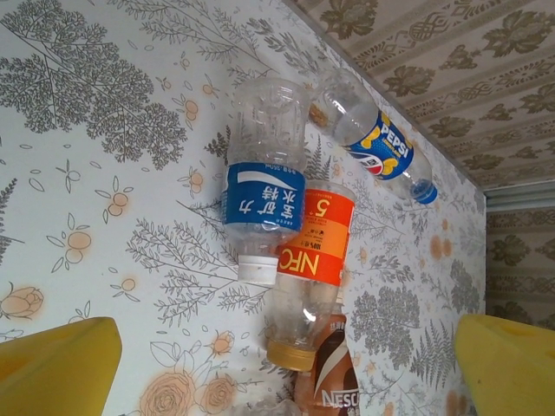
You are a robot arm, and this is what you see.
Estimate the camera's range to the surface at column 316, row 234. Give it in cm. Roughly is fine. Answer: 28 centimeters
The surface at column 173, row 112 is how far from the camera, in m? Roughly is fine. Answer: 0.27 meters
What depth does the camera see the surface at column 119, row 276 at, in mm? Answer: 227 millimeters
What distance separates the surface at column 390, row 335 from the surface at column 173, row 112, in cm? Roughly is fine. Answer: 36 centimeters
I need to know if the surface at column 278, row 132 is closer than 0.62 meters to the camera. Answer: Yep
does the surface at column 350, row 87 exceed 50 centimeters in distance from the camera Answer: Nope
